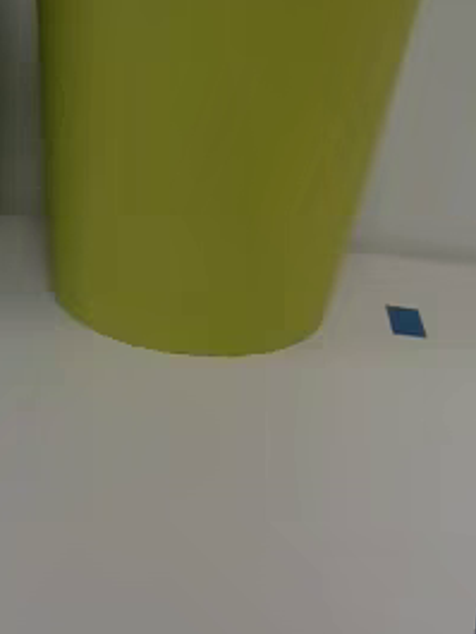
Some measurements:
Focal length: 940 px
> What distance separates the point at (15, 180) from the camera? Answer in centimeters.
approx. 62.0 cm
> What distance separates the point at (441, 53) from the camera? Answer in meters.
approx. 0.588 m
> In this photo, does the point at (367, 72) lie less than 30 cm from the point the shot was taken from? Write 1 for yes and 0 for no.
0
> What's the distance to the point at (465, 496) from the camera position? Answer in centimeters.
approx. 39.7 cm
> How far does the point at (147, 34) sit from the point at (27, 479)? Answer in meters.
approx. 0.192 m
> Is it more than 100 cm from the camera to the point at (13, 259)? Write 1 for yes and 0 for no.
0
